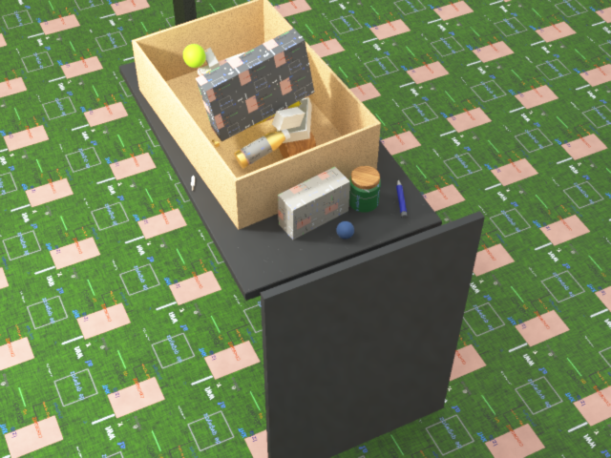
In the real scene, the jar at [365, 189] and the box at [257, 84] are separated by 0.4 m, point to point.
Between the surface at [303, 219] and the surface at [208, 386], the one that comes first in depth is the surface at [303, 219].
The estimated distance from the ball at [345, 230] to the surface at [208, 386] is 0.8 m.
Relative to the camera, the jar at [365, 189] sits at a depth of 2.4 m.
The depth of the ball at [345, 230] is 2.3 m.
